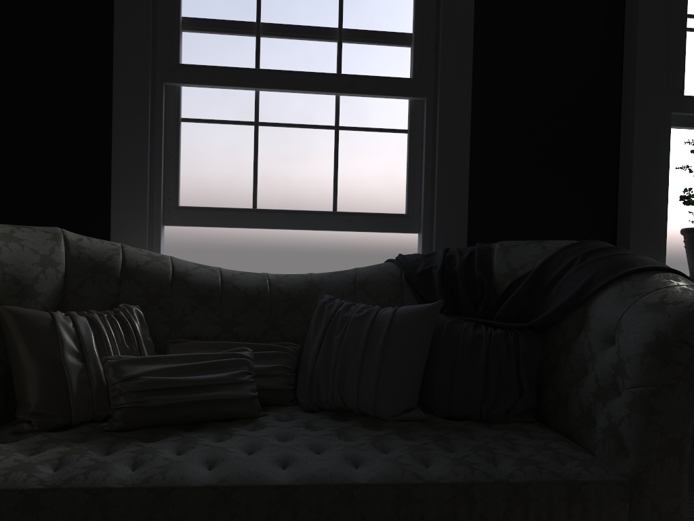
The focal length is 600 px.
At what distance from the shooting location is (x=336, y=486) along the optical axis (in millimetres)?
1647

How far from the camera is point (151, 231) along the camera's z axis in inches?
121

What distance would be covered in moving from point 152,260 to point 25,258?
0.50m

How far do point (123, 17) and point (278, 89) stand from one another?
829mm

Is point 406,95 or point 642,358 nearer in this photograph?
point 642,358

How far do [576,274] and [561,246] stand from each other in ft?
0.72

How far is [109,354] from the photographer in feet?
7.01

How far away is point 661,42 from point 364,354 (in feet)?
8.33

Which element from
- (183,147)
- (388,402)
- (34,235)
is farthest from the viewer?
(183,147)

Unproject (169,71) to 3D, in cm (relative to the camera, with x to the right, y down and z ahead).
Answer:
(-90, -102, 304)

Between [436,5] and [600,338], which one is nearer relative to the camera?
[600,338]

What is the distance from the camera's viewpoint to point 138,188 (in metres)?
3.01

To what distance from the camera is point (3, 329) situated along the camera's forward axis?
6.88 ft

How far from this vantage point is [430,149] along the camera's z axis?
3.22 metres

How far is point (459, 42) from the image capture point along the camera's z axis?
10.5 ft

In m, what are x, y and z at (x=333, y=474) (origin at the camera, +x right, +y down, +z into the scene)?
(-0.04, 0.56, 1.68)

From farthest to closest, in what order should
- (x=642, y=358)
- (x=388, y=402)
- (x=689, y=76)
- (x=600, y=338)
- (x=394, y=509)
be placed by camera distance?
(x=689, y=76), (x=388, y=402), (x=600, y=338), (x=642, y=358), (x=394, y=509)

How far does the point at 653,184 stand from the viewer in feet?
11.0

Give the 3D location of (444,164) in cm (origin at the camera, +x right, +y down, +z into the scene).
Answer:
(52, -57, 320)

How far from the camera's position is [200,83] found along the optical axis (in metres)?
3.06

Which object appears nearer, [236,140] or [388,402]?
[388,402]

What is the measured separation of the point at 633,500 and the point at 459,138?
2016mm

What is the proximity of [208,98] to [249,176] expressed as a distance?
451 millimetres
